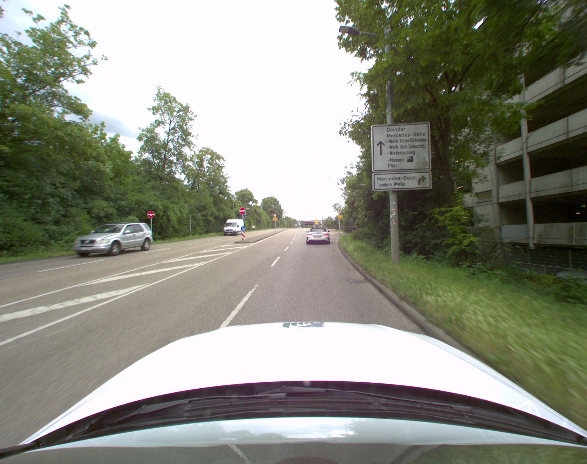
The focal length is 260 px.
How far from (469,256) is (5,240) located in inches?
775

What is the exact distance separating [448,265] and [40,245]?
63.1 ft

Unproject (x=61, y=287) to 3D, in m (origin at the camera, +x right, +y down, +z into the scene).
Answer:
(-5.77, 1.35, 6.63)

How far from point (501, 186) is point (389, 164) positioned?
602 inches

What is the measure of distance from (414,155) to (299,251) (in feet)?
25.9

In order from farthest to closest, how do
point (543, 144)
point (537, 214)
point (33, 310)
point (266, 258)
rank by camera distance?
point (537, 214), point (543, 144), point (266, 258), point (33, 310)

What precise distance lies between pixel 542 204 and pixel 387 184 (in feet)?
59.0

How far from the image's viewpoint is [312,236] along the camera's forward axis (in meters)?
19.3

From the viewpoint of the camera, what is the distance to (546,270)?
1520cm

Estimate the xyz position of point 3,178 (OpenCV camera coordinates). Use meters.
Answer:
(-14.03, -2.58, 12.80)

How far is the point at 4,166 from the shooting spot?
51.2 ft

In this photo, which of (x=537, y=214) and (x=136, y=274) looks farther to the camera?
(x=537, y=214)

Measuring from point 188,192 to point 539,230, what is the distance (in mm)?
39085

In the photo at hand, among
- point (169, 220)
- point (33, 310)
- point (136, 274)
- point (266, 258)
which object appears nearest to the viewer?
point (33, 310)

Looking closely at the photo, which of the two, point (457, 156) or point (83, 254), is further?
point (83, 254)

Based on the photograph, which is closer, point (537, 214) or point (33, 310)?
point (33, 310)

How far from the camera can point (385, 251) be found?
35.6ft

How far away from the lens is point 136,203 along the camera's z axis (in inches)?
856

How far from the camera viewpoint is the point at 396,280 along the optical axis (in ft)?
18.7

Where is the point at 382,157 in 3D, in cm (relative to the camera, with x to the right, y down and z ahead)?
(303, -248, 855)

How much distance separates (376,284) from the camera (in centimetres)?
606

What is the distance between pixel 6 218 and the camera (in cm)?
1256

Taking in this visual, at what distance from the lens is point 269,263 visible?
1003cm
